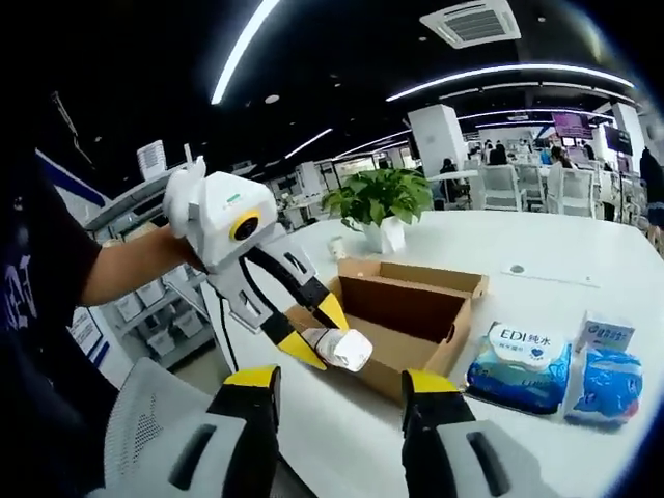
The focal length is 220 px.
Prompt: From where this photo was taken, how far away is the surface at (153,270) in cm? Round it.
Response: ~17 cm

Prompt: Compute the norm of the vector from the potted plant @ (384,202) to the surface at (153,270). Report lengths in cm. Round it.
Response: ~65 cm

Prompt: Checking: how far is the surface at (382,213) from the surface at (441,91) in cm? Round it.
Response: ~516 cm

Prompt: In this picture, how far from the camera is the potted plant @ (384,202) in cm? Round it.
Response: ~69 cm

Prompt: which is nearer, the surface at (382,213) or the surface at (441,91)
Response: the surface at (382,213)

